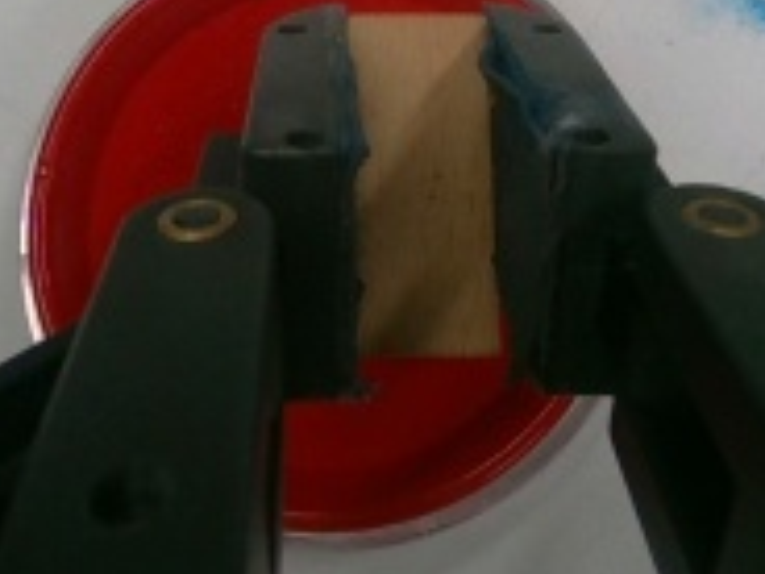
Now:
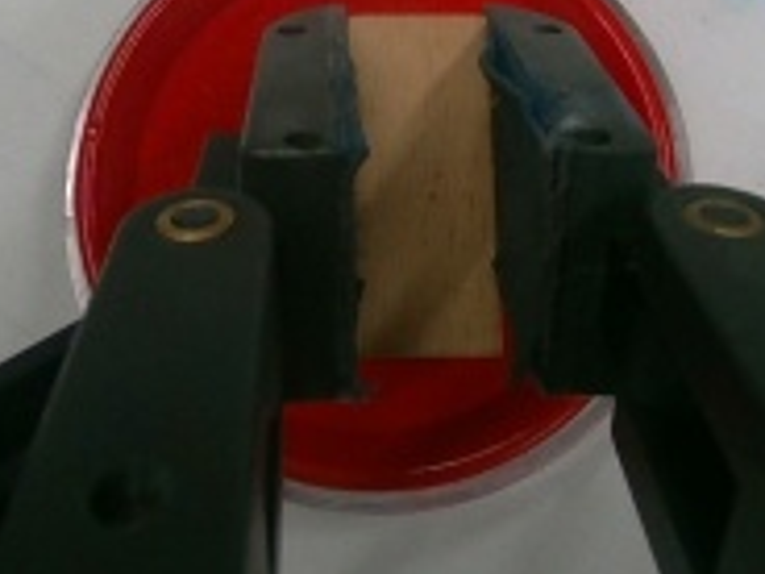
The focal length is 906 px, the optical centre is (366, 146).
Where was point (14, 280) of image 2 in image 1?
out of view
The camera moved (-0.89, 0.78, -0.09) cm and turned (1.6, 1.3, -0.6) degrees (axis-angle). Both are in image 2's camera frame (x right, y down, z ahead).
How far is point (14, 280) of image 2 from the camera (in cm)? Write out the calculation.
Same point in image 1: out of view, so can't triangulate
Depth by eye ≈ 12.7 cm
